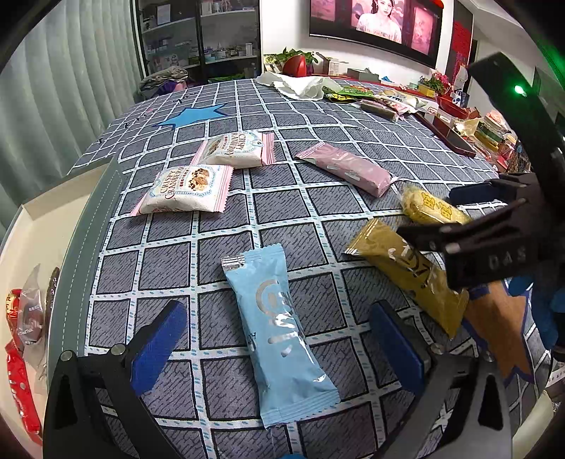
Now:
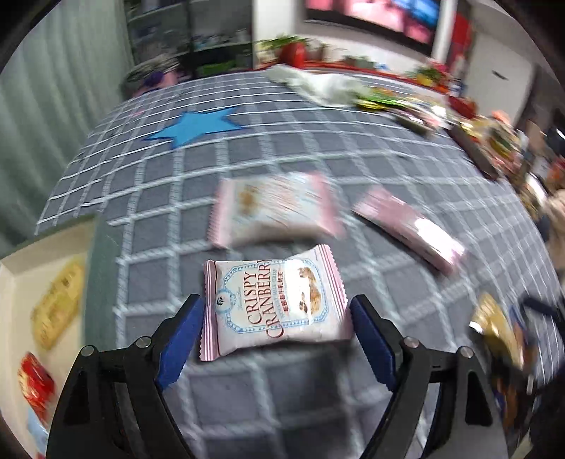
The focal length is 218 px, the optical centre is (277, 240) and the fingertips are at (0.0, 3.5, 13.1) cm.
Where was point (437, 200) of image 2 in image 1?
[383, 154]
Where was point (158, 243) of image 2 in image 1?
[152, 180]
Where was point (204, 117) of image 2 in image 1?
[200, 110]
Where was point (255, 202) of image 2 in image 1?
[216, 146]
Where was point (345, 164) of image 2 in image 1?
[301, 131]
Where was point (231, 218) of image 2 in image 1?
[201, 158]
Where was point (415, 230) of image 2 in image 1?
[343, 162]
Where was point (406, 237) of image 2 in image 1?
[334, 168]
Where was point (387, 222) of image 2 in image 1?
[319, 159]
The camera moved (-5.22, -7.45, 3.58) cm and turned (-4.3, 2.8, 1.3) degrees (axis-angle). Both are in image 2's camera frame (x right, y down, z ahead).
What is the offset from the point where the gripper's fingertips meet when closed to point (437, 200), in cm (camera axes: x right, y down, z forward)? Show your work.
In image 1: (383, 154)
Lens distortion: too large to triangulate
Depth ≈ 17.0 cm
Right of the camera ≈ 15.9 cm
Down from the camera ≈ -4.0 cm
Offset = (right, down, depth) - fingertips = (15.9, -4.0, 17.0) - (0.0, 3.5, 13.1) = (15.9, -7.5, 3.9) cm
Between the fingers? no
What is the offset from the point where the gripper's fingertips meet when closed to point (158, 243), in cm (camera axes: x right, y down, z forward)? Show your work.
In image 1: (152, 180)
Lens distortion: too large to triangulate
Depth ≈ 13.8 cm
Right of the camera ≈ -8.4 cm
Down from the camera ≈ 0.2 cm
Offset = (right, down, depth) - fingertips = (-8.4, 0.2, 13.8) - (0.0, 3.5, 13.1) = (-8.4, -3.3, 0.7) cm
Between the fingers? no
